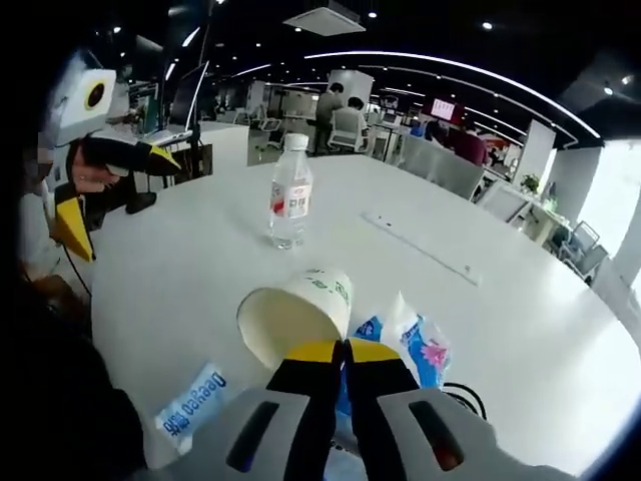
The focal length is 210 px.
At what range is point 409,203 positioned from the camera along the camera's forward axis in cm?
61.4

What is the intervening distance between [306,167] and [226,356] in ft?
0.85

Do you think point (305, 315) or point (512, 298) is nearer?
point (305, 315)

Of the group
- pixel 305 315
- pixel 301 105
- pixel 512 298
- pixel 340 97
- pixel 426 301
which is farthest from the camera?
pixel 301 105

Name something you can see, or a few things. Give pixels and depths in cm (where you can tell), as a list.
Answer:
- large white round-edged table [180, 271]: 25.3 cm
- water bottle [288, 203]
- blue-printed plastic packet [190, 413]
- broad round white table [200, 251]: 29.8 cm

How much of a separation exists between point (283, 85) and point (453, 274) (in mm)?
5945

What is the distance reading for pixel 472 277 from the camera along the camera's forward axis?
370 mm

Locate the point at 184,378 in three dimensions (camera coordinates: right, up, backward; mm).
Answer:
(-160, -139, -141)

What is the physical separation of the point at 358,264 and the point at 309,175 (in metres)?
0.16

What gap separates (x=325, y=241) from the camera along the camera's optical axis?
0.38 m

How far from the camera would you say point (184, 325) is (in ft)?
0.63

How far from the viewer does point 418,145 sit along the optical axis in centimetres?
107.5

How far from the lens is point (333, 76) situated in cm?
410.8

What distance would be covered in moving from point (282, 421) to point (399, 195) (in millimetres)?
676

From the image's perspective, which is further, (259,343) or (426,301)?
(426,301)

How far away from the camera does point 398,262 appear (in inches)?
14.53

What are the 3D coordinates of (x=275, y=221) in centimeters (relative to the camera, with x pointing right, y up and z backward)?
(-9.7, 3.4, -31.1)

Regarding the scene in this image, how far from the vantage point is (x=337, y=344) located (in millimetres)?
105
